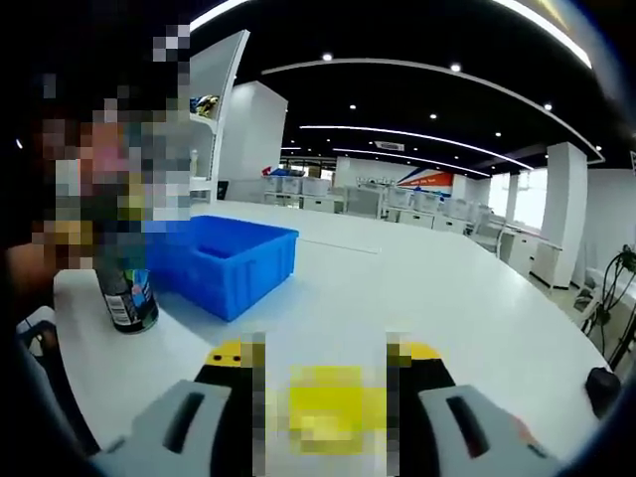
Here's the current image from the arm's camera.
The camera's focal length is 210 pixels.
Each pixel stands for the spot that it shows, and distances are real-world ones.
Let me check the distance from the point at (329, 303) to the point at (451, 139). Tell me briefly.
Approximately 5.42 meters.
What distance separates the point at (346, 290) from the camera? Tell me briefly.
Roughly 0.31 meters from the viewpoint.
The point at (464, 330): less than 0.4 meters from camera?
Yep
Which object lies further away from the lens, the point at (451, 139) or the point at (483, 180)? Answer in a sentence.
The point at (483, 180) is farther.
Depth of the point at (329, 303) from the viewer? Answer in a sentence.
I'd estimate 0.27 meters.
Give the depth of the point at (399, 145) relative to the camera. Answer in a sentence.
I'd estimate 4.81 meters.
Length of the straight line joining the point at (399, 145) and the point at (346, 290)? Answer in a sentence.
I'd say 5.46 meters.
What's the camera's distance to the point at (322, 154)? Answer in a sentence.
The depth is 5.03 meters.
